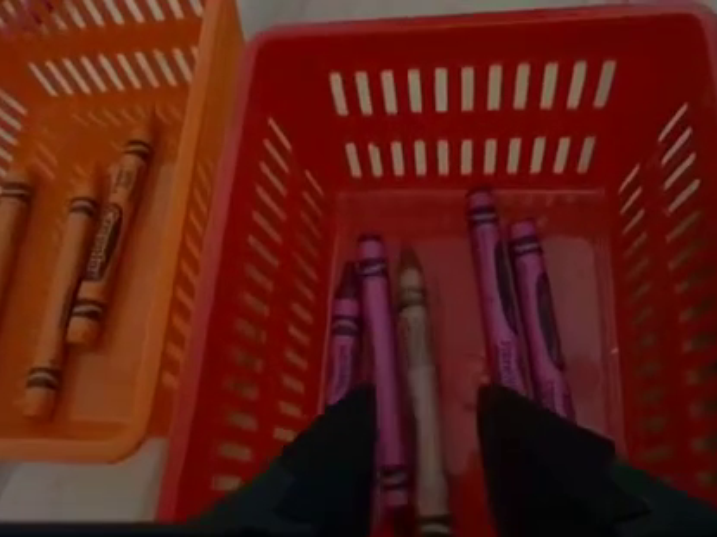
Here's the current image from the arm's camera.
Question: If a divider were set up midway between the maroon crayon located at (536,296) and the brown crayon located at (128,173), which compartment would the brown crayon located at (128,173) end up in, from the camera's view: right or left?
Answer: left

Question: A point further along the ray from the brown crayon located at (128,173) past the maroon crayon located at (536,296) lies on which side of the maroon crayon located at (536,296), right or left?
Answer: right

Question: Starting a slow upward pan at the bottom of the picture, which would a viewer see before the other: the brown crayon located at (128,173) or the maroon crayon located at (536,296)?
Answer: the maroon crayon

